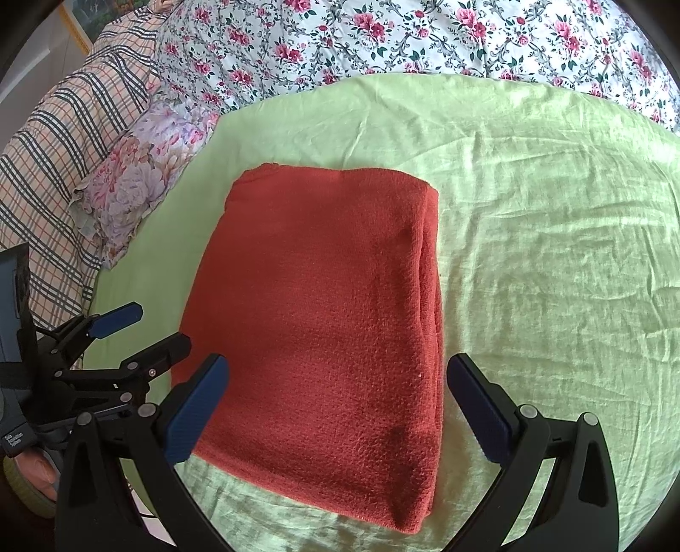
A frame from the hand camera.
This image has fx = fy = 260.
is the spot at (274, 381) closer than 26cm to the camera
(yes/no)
yes

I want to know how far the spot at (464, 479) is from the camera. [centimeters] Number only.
11.9

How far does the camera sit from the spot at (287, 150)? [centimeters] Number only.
34.0

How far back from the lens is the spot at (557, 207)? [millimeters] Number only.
175

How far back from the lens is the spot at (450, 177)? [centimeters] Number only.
23.5

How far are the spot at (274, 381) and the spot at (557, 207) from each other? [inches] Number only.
11.2

